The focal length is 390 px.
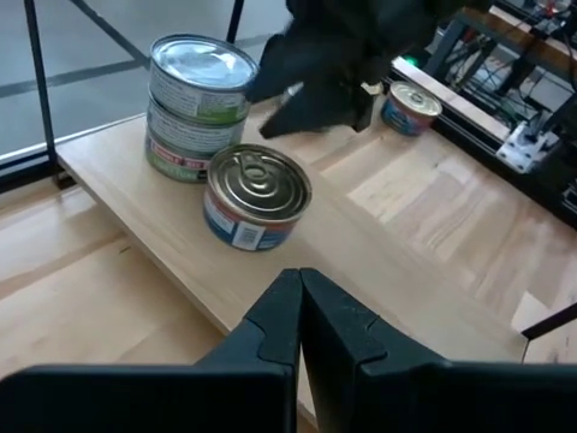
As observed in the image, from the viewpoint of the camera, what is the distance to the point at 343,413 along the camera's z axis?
6.7 cm

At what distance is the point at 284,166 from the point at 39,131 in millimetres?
1593

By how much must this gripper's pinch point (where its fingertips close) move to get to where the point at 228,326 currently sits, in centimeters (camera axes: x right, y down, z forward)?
(-4.5, 5.6, 15.6)

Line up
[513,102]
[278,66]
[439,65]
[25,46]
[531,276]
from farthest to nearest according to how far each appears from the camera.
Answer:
[513,102] > [25,46] > [439,65] > [531,276] > [278,66]

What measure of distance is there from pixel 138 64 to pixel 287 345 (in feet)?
7.50

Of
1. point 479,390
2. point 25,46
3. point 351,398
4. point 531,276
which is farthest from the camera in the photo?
point 25,46

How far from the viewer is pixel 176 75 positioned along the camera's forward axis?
0.28m

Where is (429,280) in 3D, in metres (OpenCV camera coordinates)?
(0.127, 0.058, 0.358)

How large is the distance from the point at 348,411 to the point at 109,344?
26.0 centimetres

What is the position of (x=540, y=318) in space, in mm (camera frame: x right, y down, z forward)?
(277, 112, 442)

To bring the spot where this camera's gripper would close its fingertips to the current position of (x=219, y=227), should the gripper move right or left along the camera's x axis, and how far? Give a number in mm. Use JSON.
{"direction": "left", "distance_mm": 58}

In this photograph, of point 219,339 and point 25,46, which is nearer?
point 219,339

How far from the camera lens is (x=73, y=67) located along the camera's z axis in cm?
184.9

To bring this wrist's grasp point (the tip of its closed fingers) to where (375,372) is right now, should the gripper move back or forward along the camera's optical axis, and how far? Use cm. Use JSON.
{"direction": "back", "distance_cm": 5.5}

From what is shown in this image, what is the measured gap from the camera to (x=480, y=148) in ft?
2.08

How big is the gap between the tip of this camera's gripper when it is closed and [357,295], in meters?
0.22

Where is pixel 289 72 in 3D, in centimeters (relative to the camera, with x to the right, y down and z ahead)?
(0.0, -9.1, 24.8)

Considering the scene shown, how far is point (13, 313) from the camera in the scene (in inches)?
10.49

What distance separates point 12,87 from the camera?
5.377 feet

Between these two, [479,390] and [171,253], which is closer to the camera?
[479,390]

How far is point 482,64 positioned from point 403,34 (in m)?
2.78

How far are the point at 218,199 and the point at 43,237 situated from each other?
15.7cm

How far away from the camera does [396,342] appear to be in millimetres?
66

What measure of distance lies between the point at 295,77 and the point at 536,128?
65.0 cm

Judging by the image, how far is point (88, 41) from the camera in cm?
203.1

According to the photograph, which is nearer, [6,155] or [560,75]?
[6,155]

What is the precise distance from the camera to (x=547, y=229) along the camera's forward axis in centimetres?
56.8
